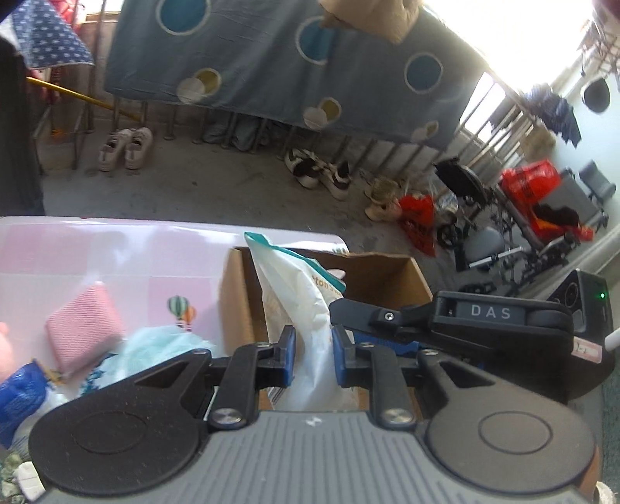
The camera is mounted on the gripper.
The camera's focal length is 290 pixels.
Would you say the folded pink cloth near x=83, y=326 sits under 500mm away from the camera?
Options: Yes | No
Yes
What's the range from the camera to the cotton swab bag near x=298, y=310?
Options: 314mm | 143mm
143mm
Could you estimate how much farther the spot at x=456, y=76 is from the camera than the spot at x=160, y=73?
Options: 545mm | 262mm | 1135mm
262mm
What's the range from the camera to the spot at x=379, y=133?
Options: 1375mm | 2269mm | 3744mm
1375mm
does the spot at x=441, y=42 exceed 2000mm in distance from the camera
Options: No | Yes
No
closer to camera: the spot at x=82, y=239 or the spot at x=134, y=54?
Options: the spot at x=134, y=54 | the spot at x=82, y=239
the spot at x=82, y=239
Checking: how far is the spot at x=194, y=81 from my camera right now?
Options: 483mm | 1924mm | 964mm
964mm
